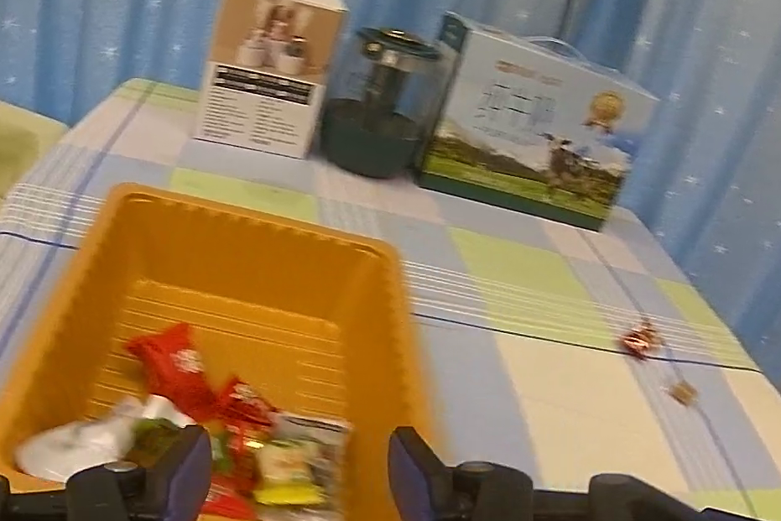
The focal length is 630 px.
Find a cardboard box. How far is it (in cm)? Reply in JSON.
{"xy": [274, 38], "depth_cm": 63.9}
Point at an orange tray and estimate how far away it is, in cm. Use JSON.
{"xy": [302, 310], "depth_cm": 47.5}
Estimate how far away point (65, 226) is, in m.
0.49
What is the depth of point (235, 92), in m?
0.67
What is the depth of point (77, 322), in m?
0.34
